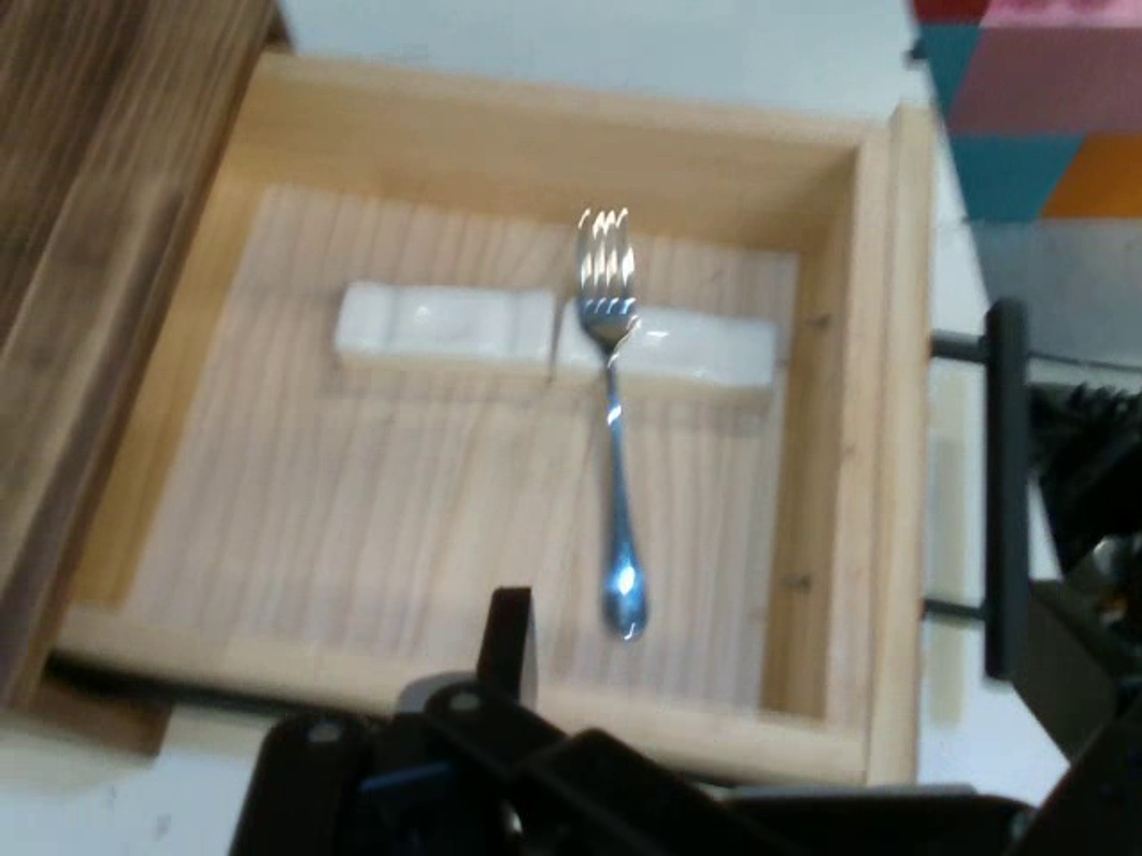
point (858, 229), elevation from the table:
112 mm
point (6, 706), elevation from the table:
126 mm
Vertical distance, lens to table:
489 mm
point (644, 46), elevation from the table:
0 mm
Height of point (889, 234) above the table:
112 mm
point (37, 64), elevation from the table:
137 mm
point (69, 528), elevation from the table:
129 mm
